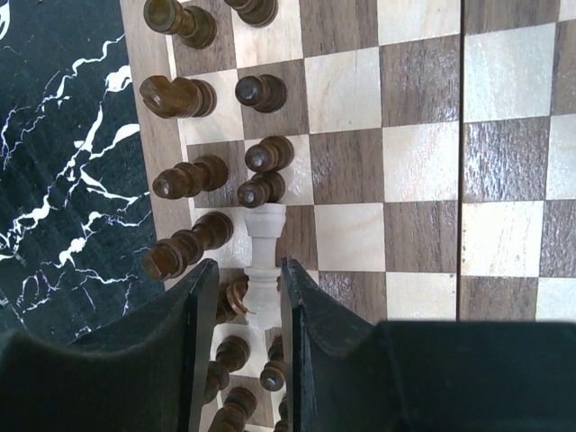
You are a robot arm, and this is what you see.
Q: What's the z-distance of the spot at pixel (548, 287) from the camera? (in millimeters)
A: 156
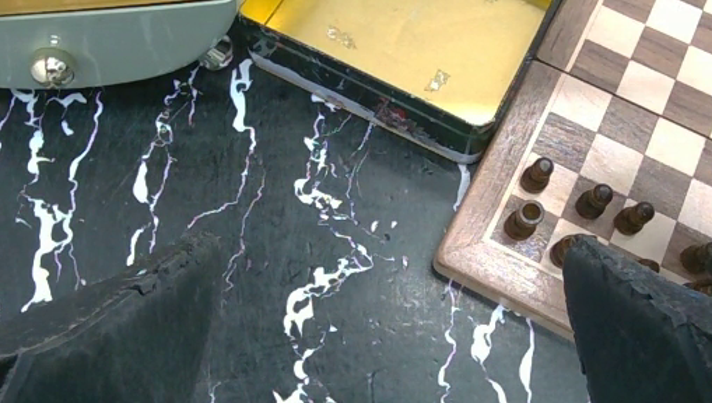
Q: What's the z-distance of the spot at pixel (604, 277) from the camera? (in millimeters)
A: 117
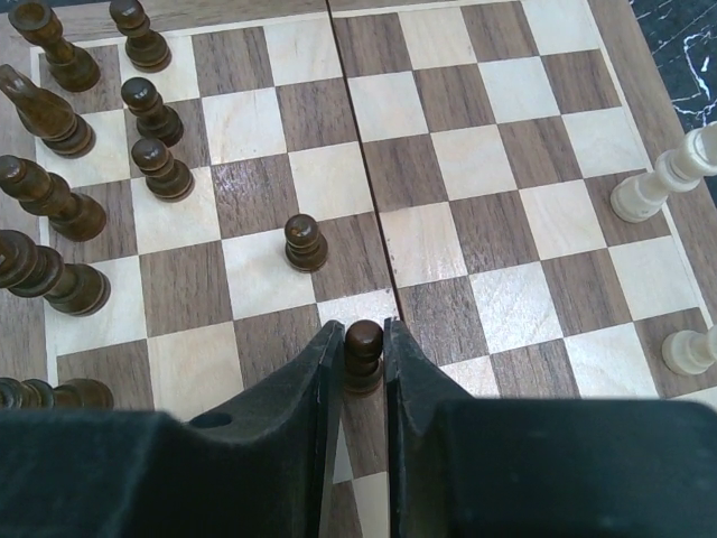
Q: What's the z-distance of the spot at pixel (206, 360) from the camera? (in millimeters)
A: 170
